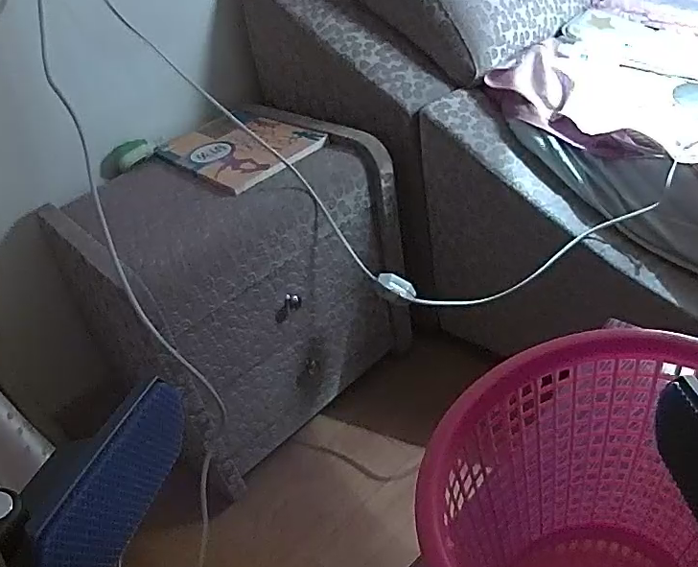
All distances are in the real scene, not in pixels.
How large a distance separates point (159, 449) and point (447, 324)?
99.2cm

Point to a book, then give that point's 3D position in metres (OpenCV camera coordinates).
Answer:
[244, 150], at (-0.167, -0.207, 0.911)

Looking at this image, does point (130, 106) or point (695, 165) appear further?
point (130, 106)

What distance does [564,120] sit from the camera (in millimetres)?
786

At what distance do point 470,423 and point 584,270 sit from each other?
0.543 m

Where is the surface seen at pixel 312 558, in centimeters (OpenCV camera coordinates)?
(-6.4, 41.7, 82.9)

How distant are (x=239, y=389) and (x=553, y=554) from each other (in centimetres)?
54.0

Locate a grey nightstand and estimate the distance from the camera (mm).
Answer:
(244, 274), 773 mm

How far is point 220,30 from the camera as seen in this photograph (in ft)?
3.273

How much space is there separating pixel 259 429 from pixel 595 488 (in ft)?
2.006

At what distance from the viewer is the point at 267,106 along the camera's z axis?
3.413ft

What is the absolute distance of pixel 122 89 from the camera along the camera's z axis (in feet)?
2.984

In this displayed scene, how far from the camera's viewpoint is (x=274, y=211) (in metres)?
0.792

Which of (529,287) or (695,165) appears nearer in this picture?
(695,165)

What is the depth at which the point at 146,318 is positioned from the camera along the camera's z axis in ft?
2.137

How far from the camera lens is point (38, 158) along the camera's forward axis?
84.4cm

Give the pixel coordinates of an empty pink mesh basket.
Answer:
[542,477]

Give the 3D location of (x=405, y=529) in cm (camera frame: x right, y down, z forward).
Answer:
(7.7, 37.3, 84.2)

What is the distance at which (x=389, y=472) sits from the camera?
3.035 ft

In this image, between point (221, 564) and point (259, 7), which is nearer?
point (221, 564)
